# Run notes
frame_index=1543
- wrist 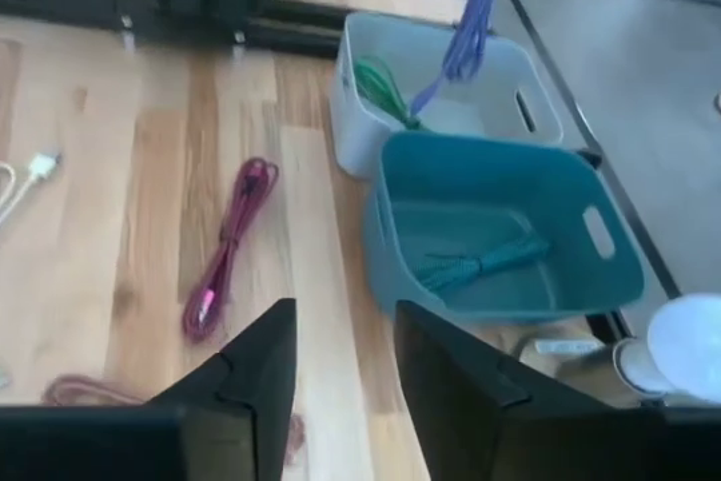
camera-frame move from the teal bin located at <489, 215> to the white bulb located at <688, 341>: 0.03 meters right, 0.08 meters down and 0.19 meters back
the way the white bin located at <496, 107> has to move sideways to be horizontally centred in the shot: left.
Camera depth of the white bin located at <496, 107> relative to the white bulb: farther.
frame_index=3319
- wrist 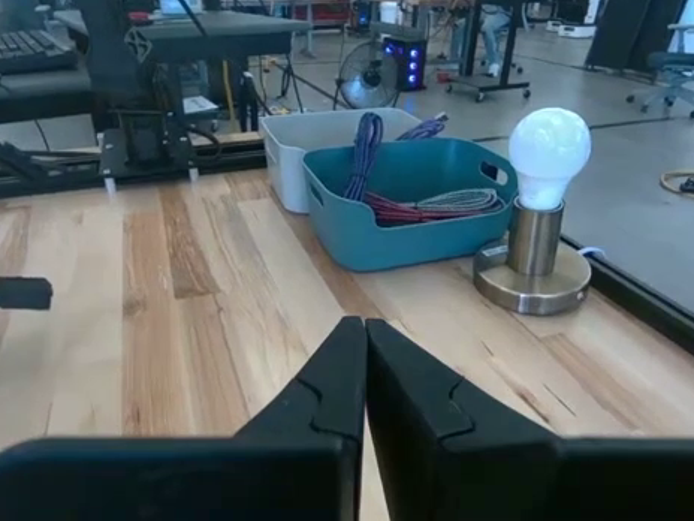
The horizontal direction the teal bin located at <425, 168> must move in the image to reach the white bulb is right.
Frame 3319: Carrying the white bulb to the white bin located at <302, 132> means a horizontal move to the left in the frame.
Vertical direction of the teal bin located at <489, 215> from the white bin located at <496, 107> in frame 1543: down
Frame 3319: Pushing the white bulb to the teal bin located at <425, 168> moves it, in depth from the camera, farther
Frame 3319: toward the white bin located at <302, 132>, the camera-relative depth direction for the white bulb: farther
